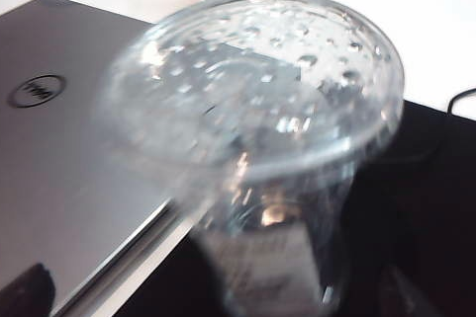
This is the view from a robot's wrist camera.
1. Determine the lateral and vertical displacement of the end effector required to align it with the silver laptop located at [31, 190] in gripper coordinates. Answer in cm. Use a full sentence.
To center the silver laptop located at [31, 190] on the tool axis, the gripper moves 12.5 centimeters left and 9.4 centimeters down.
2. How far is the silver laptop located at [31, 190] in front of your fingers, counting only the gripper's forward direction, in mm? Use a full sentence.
The remaining forward travel before the fingers are even with the silver laptop located at [31, 190] is 131 millimeters.
